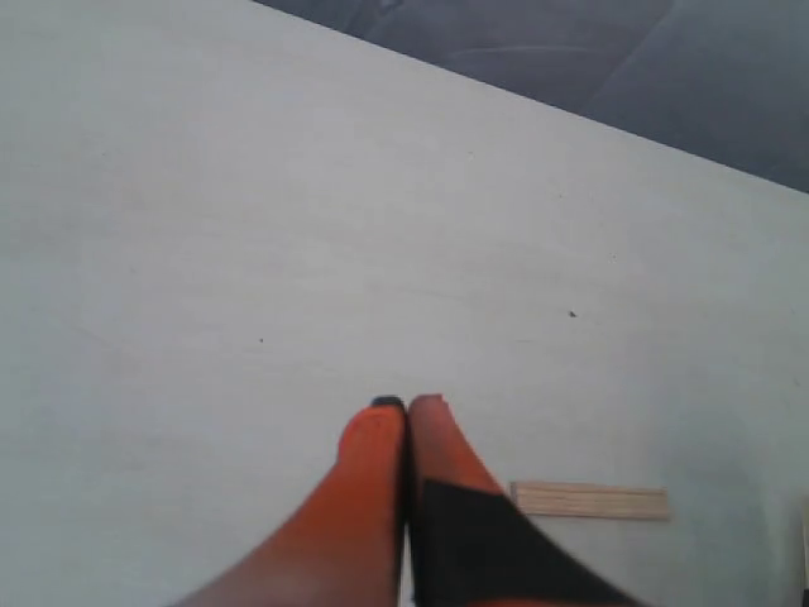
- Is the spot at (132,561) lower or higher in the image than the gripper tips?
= lower
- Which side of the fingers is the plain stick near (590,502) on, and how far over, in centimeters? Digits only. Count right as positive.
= 11.6
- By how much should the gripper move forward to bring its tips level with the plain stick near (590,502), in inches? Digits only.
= 8.6
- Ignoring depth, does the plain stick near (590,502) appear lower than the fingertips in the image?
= yes
